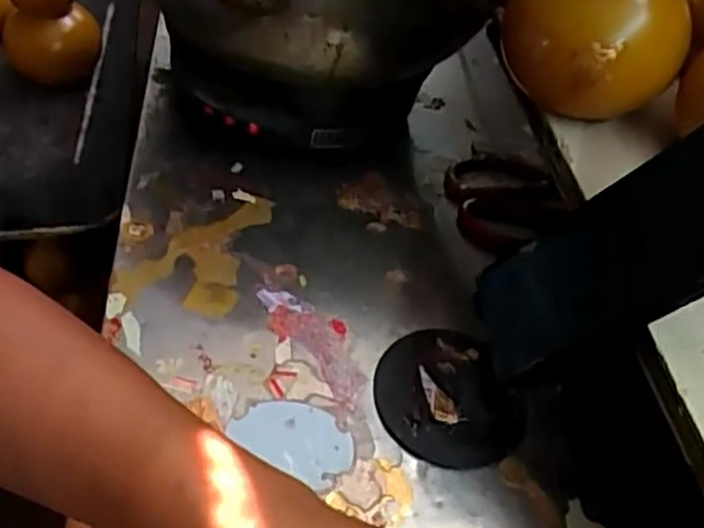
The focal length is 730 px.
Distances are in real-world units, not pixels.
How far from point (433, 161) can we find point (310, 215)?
0.127m

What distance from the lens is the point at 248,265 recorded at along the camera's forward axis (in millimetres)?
489

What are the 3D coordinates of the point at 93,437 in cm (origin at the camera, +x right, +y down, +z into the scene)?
(-9.2, 6.1, 25.3)

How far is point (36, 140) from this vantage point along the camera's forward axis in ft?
2.331

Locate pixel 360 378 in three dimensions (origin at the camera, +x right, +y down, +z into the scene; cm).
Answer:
(0.4, 6.9, 44.3)

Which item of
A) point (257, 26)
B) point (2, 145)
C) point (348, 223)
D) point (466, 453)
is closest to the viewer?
point (466, 453)

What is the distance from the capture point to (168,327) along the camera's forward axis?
1.463 ft

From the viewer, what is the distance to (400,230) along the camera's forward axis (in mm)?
544

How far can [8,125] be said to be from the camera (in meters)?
0.718

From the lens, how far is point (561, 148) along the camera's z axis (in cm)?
42.0

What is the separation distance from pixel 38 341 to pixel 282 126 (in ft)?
0.929

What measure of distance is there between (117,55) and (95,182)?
259mm

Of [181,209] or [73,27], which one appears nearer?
[181,209]

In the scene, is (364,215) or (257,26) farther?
(364,215)

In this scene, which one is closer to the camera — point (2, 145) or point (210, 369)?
point (210, 369)

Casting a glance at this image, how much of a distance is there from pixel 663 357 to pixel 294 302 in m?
0.228

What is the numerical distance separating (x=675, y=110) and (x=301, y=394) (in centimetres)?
27.6

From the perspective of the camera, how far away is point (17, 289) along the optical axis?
0.308 metres

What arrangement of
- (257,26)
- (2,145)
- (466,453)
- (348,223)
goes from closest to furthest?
(466,453) → (257,26) → (348,223) → (2,145)

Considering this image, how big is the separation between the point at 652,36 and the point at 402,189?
0.215 meters

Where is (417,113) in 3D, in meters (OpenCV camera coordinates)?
(0.060, -0.140, 0.676)

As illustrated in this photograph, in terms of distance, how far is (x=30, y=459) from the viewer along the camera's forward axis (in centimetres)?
27.7

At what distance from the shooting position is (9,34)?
28.84 inches
